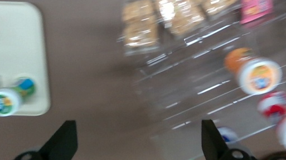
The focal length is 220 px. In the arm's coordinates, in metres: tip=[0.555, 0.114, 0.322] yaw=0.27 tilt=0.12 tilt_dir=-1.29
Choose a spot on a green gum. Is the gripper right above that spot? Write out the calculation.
Green gum: pixel (7, 100)
Spot straight below the gripper: (149, 41)
Error right in the image ≈ -0.283 m
Error up in the image ≈ -0.106 m
Image right, in the arm's axes = (cos(yaw), sin(yaw)) = (cos(0.27), sin(0.27)) = (0.964, 0.267)
Image up, in the arm's axes = (-sin(yaw), cos(yaw)) = (-0.267, 0.964)
Move = error right · image right + error up · image up = -0.283 · (0.964, 0.267) + (-0.106) · (-0.267, 0.964) = (-0.245, -0.178) m
Goal = tip + move = (0.555, 0.114) + (-0.245, -0.178) = (0.310, -0.064) m
Length of the move = √((-0.245)² + (-0.178)²) = 0.303 m
Lined up (within 0.02 m)? 0.303 ≥ 0.02, so no
